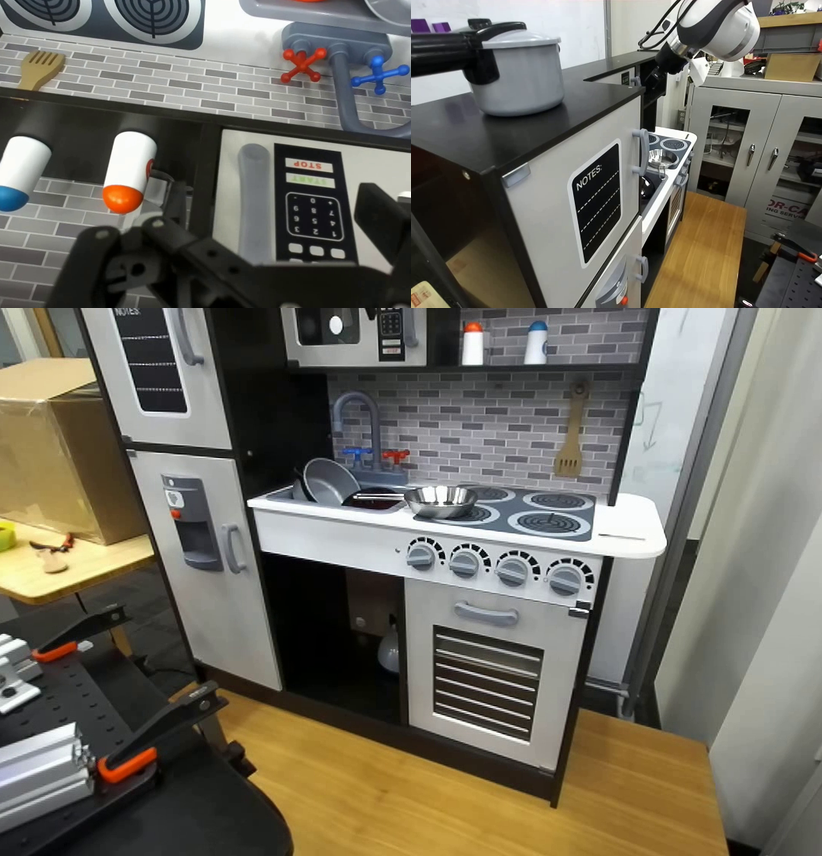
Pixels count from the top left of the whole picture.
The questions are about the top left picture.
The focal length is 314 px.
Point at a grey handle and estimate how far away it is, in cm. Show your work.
Location: (255, 201)
Endpoints: (240, 204), (270, 203)
Size in the image = sqrt((270 - 240)^2 + (204 - 203)^2) = 30 px
True size ≈ 1.7 cm
Distance = focal length * true size / size in the image = 314 * 1.7 / 30 = 17.8 cm
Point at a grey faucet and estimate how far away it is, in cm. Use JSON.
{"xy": [344, 85], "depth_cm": 33.8}
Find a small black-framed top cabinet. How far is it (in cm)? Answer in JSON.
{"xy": [203, 179], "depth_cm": 20.0}
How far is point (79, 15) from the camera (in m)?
0.39
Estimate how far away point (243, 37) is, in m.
0.40
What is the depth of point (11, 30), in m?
0.42
